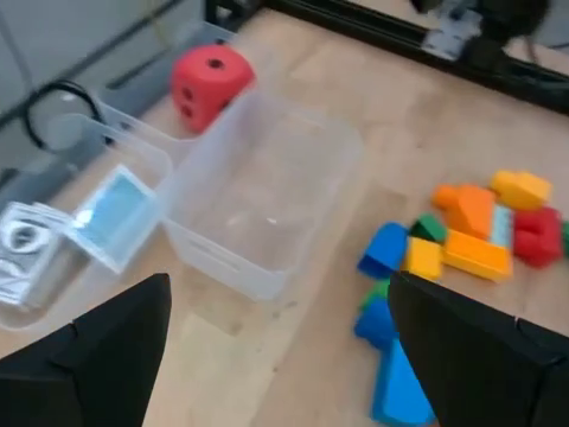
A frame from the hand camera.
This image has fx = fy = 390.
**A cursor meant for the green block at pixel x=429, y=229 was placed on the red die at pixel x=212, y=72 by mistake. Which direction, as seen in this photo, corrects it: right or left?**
Right

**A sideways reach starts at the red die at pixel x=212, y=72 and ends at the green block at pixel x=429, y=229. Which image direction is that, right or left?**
Right

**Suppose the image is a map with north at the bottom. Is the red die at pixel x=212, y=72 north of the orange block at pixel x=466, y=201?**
No

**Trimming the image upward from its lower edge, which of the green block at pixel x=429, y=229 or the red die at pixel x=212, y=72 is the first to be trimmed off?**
The green block

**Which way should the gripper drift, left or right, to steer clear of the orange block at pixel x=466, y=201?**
Left

